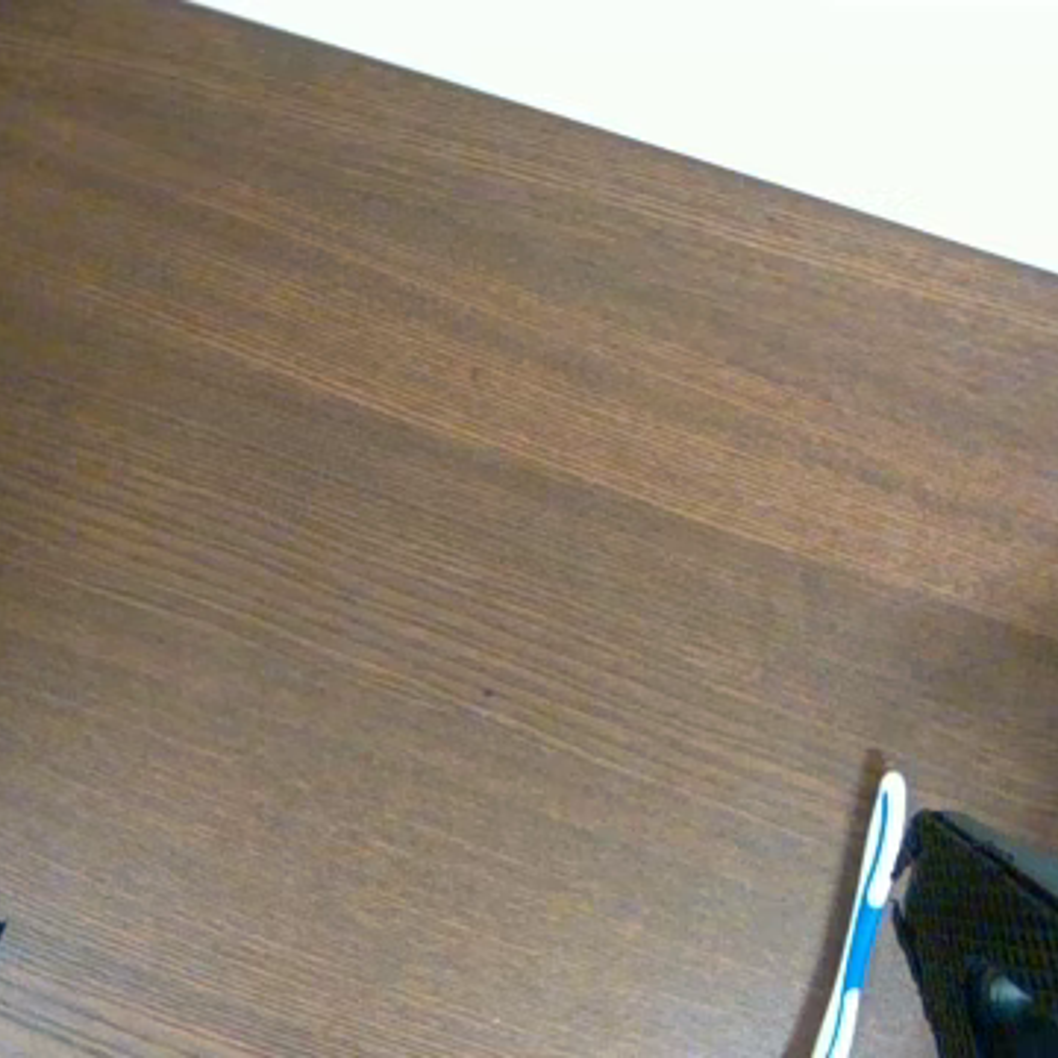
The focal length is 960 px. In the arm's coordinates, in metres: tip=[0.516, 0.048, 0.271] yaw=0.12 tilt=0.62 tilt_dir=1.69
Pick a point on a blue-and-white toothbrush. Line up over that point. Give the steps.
Blue-and-white toothbrush: at (894, 797)
Where the gripper would land: (449, 734)
Gap right in the image ≈ 0.171 m
Gap up in the image ≈ -0.023 m
Image right, in the arm's axes = (cos(yaw), sin(yaw)) = (cos(0.12), sin(0.12)) = (0.993, 0.120)
Image up, in the arm's axes = (-sin(yaw), cos(yaw)) = (-0.120, 0.993)
Move = gap right · image right + gap up · image up = 0.171 · (0.993, 0.120) + (-0.023) · (-0.120, 0.993) = (0.173, -0.002) m
New position = tip + move = (0.516, 0.048) + (0.173, -0.002) = (0.689, 0.046) m
Length of the move = √(0.173² + (-0.002)²) = 0.173 m
Lined up before the move (within 0.02 m)? 0.173 ≥ 0.02, so no
